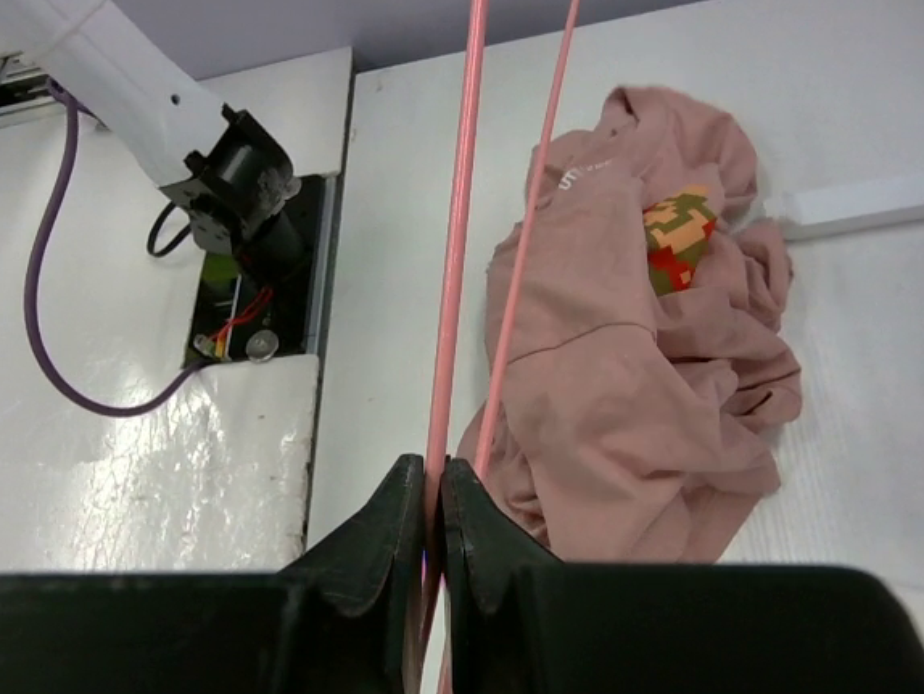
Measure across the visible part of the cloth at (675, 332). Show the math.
True span ≈ 17.1 cm
Edge pixels: (519, 310), (788, 349)
Span in pixels = √((788 - 519)² + (349 - 310)²) = 272 px
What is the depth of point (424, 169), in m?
0.594
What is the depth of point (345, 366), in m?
0.516
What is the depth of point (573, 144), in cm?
53.1
